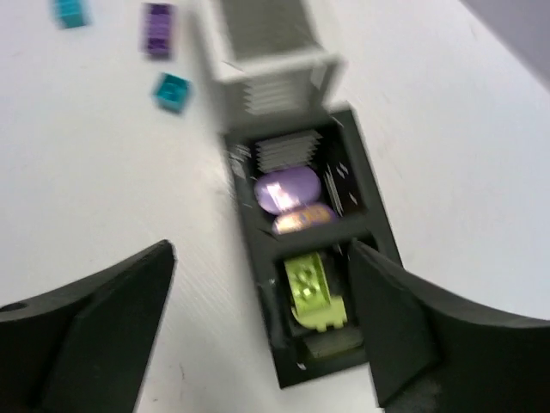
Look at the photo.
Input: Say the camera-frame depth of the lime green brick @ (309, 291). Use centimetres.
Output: 31.2 cm
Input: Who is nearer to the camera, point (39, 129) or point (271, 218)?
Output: point (271, 218)
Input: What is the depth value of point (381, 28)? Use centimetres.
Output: 43.1 cm
